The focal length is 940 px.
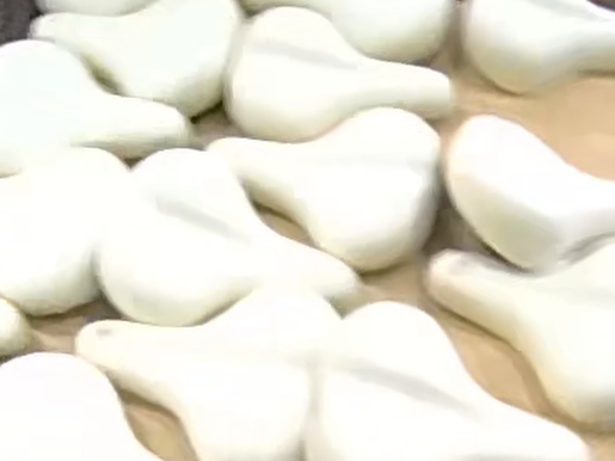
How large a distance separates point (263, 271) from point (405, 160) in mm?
198

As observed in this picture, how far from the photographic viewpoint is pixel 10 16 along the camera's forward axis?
1296 mm

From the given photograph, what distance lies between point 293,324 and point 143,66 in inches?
16.37

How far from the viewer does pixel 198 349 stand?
899 millimetres

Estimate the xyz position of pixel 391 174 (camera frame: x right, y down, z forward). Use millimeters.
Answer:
(89, -59, 997)

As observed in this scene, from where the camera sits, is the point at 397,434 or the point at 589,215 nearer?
the point at 397,434

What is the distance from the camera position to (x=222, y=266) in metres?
0.943

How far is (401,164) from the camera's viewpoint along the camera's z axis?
0.999m

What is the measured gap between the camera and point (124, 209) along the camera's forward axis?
3.208 ft

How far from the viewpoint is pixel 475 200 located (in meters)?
0.945

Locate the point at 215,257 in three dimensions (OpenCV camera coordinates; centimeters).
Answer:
(-9.2, 2.7, 94.9)

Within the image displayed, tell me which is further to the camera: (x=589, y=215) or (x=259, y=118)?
(x=259, y=118)

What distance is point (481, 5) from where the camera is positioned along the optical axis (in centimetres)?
114.6

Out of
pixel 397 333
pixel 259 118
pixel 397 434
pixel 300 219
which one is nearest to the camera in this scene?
pixel 397 434

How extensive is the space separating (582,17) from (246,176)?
43.9 cm

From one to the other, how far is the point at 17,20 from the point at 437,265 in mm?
710

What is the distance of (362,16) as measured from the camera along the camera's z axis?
1.173 meters

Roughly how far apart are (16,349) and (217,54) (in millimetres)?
438

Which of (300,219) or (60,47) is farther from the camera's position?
(60,47)

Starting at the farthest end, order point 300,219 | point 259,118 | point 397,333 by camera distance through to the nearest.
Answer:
point 259,118 > point 300,219 > point 397,333

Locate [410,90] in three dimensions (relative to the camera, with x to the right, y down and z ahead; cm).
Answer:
(12.2, -16.7, 111.3)

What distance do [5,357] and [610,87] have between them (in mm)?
731

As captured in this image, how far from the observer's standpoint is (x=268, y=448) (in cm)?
85.7
